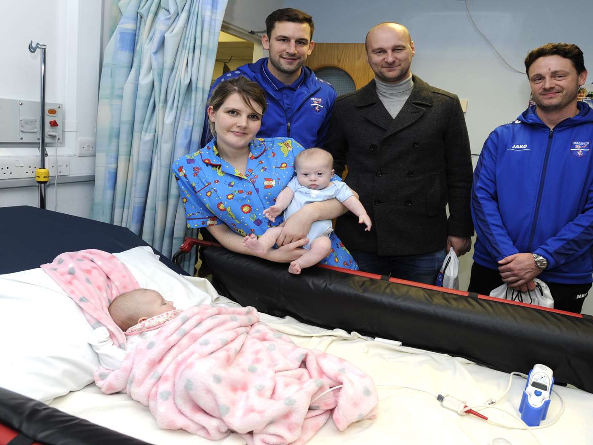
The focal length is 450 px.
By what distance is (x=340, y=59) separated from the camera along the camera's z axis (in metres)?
3.57

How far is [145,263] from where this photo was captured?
1701mm

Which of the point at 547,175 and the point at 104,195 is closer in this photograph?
the point at 547,175

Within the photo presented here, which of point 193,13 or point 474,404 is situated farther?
point 193,13

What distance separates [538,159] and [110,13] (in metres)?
2.11

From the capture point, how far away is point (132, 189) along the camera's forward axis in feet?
7.65

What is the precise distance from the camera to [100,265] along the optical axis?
155 centimetres

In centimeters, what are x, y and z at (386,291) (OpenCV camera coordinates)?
(32, 25, 159)

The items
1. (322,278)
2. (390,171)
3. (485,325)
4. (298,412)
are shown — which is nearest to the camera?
(298,412)

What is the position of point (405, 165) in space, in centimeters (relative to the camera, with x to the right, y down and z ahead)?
(48, -25, 197)

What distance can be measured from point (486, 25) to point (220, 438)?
3.37 meters

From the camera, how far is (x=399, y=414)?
1.22 meters

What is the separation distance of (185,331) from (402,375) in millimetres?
671

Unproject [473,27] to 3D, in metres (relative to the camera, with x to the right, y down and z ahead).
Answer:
(1.34, -1.48, 3.32)

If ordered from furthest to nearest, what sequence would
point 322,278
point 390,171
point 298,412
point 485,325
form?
point 390,171 → point 322,278 → point 485,325 → point 298,412

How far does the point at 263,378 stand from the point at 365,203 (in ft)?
3.51

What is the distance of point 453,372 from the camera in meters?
1.40

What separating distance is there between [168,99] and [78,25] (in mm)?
491

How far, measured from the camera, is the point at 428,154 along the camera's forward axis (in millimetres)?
1967

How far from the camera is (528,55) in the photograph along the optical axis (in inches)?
69.4

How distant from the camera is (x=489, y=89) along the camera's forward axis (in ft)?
11.0

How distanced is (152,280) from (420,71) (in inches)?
110

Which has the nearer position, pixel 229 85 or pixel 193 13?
pixel 229 85
